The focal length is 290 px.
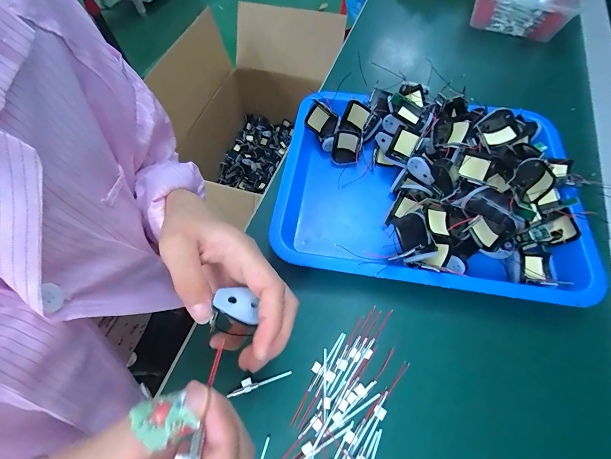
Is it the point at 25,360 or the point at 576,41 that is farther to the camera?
the point at 576,41

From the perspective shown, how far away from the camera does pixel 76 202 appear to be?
21.0 centimetres

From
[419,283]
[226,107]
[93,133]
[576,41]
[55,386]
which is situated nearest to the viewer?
[55,386]

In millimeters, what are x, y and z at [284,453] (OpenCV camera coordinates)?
(-17, 187, 239)

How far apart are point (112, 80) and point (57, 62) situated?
0.05 meters

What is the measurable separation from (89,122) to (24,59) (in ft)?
0.18

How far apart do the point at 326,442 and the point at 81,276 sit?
234mm

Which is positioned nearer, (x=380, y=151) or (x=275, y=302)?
(x=275, y=302)

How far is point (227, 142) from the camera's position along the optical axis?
1191mm

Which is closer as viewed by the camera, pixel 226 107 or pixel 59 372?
pixel 59 372

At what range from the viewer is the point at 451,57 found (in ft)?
1.97

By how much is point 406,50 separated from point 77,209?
2.466 feet

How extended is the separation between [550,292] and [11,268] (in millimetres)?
419

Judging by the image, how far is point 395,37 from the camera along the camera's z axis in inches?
26.82

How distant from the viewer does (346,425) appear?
0.24 meters

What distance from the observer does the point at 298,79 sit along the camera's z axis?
99.6 cm

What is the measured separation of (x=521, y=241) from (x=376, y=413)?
208 millimetres

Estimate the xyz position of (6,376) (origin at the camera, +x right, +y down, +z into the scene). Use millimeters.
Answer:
(-173, 85, 166)

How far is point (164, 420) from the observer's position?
4.74 inches

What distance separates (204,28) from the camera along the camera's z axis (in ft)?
3.29

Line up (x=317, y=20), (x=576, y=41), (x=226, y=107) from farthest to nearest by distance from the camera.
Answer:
1. (x=226, y=107)
2. (x=317, y=20)
3. (x=576, y=41)

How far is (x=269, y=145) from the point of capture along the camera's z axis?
3.707ft

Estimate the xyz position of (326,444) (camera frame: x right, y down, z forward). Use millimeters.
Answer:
(17, 178, 237)
